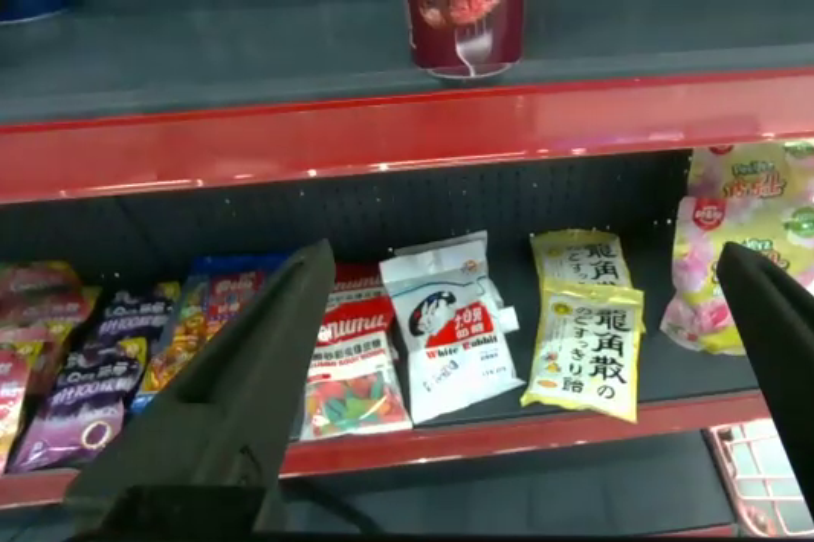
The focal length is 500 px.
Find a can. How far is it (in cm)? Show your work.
Location: (465, 31)
Edge pixels: (411, 40), (523, 40)
Apparent span = 523 - 411 = 112 px
Physical span ≈ 6.0 cm
Distance from the camera = focal length × physical span / apparent span = 500 × 6.0 / 112 = 26.8 cm
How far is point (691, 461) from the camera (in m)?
0.939
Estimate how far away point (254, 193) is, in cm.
66.6
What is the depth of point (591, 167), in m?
0.697
